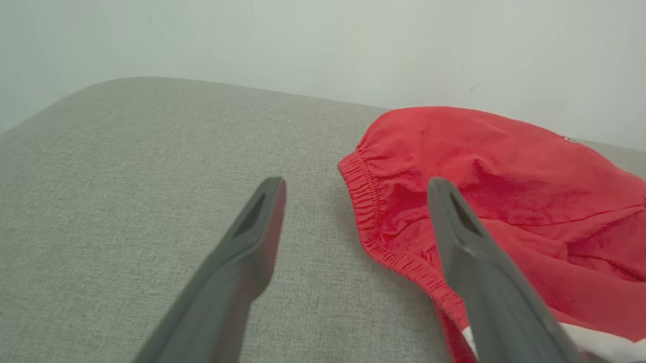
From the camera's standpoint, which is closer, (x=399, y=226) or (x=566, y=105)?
(x=399, y=226)

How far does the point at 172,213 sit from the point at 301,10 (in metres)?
0.466

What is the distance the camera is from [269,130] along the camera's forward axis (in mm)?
376

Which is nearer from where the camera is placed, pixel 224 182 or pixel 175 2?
pixel 224 182

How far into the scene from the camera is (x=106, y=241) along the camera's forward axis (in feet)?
0.785

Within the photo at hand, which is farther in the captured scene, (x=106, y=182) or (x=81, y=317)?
(x=106, y=182)

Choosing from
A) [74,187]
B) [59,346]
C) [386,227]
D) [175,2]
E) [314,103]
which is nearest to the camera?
[59,346]

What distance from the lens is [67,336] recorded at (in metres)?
0.189

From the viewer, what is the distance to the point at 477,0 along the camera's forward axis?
1.877 feet

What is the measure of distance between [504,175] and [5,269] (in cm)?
33.1

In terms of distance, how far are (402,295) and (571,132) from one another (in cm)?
66.4

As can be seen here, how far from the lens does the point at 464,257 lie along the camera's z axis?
8.0 centimetres

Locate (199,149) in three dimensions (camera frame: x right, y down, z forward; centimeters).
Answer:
(-11.2, -3.0, 33.2)

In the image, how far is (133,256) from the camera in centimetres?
23.1

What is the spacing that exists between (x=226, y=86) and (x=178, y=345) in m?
0.460

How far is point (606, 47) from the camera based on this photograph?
0.594m

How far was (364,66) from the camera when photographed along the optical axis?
2.107 feet

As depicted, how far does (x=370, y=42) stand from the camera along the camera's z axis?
62.0cm

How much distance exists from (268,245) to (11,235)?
245mm

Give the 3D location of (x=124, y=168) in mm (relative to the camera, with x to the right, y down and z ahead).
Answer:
(-164, -11, 302)

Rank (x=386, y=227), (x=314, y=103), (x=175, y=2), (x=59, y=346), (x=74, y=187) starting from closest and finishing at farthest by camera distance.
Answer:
(x=59, y=346), (x=386, y=227), (x=74, y=187), (x=314, y=103), (x=175, y=2)

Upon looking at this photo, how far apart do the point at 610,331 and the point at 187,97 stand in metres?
0.453

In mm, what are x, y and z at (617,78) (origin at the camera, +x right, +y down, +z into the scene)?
(556, -196, 620)
